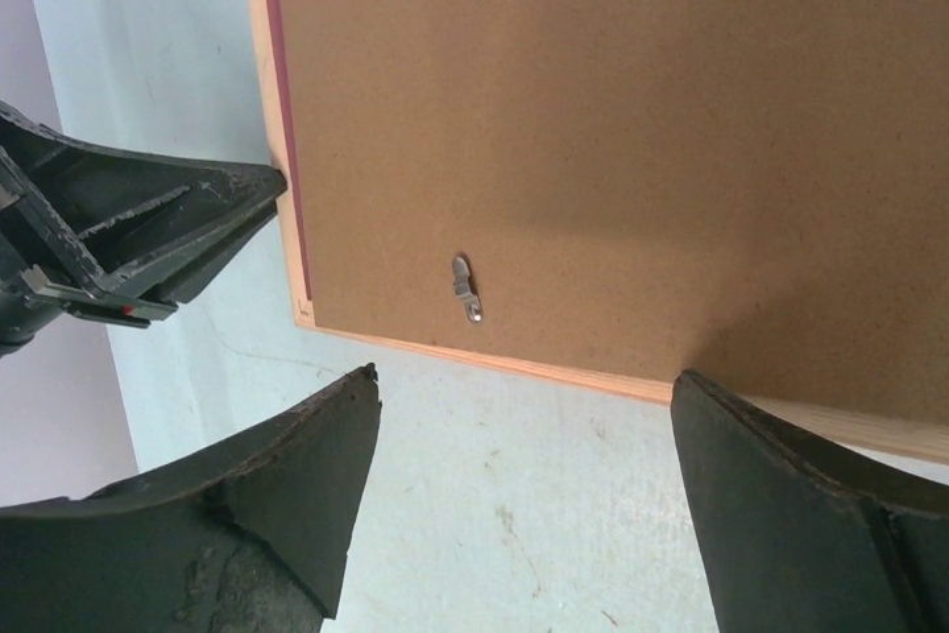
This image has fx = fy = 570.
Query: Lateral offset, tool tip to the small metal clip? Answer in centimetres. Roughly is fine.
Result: left: 2 cm
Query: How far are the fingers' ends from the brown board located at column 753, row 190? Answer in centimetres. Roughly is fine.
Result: 7 cm
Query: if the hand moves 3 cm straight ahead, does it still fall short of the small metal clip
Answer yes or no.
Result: yes
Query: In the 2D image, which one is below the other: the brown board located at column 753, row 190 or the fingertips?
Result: the fingertips
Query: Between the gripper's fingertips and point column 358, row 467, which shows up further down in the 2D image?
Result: point column 358, row 467
